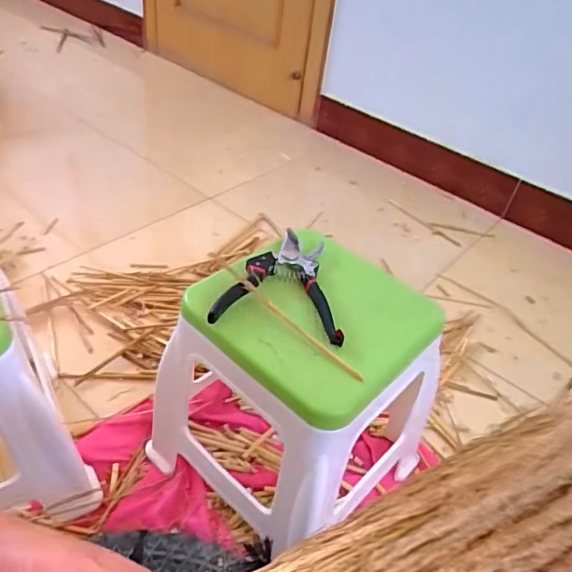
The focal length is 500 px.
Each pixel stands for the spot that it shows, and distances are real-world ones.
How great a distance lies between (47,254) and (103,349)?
1.100ft

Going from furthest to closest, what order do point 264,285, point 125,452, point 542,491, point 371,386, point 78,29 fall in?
point 78,29 → point 125,452 → point 264,285 → point 371,386 → point 542,491

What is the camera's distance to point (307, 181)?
1433 mm

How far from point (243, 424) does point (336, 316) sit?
339mm

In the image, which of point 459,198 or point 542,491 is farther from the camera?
point 459,198

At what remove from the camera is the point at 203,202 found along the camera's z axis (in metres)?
1.316

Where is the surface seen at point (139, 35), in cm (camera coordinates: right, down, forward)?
(-63.0, -107.9, 217.1)

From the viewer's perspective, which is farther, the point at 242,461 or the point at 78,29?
the point at 78,29

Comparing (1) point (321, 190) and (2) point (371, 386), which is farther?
(1) point (321, 190)

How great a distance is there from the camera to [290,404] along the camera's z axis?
1.637 feet

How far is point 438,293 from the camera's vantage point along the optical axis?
1.155m

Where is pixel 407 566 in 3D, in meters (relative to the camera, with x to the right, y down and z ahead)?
(0.048, 0.110, 0.198)

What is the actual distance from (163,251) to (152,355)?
1.129 feet

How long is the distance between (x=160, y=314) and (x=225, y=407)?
0.838 ft

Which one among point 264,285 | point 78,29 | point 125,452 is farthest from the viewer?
point 78,29

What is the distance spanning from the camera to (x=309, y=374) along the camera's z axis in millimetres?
506

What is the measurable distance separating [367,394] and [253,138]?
126.9 cm

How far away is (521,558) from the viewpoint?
21.0 cm

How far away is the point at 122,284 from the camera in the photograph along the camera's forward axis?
1.046m

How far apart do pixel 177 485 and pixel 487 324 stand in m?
0.716

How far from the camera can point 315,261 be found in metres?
0.613

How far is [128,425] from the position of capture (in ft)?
2.530

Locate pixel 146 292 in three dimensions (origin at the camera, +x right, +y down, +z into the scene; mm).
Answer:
(-286, 13, 1034)
